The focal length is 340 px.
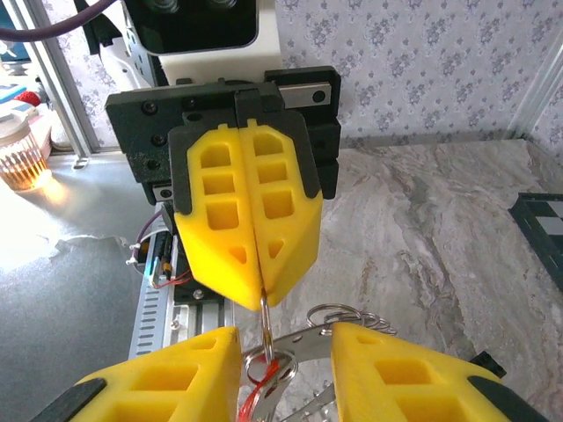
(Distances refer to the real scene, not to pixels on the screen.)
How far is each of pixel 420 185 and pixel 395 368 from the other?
0.659 m

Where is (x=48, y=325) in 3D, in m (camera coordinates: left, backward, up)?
(0.308, -0.447, -0.150)

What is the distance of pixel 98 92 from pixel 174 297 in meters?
0.452

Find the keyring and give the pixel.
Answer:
(265, 314)

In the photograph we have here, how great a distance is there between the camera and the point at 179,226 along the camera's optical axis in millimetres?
112

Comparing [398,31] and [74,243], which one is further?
[398,31]

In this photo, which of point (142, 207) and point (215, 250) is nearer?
point (215, 250)

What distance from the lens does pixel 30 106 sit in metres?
0.787

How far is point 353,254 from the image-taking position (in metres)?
0.547

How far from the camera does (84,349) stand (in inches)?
16.83

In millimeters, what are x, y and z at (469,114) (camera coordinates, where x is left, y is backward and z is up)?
(-449, -820, 233)

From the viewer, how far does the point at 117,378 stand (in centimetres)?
6.5

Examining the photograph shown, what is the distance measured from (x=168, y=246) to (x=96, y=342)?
0.563 feet

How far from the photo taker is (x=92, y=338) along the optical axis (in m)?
0.438

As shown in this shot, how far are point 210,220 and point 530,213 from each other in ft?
2.065

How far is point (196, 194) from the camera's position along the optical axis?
4.57 inches

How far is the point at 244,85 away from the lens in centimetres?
14.5

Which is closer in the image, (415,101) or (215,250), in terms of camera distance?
(215,250)
